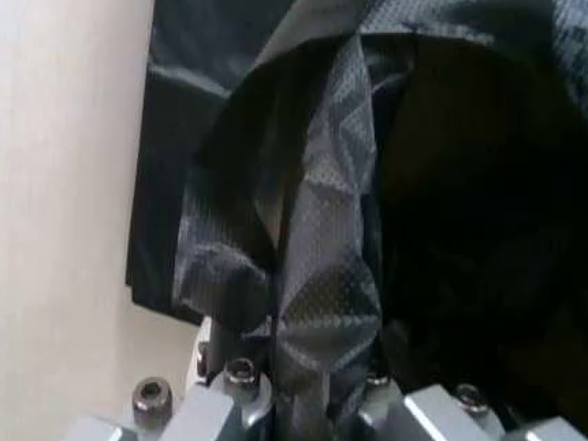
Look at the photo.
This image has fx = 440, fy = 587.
(1) What depth would a depth sensor at the camera report for pixel (118, 78)?
Solution: About 13.8 in
(2) When you look at this photo, can you tell me which of the two, pixel (218, 193) or pixel (155, 33), is positioned farther away from the camera that took it?
Solution: Pixel (155, 33)
(3) Hey, which is nearer the camera, pixel (137, 108) or pixel (179, 40)?
Solution: Pixel (179, 40)
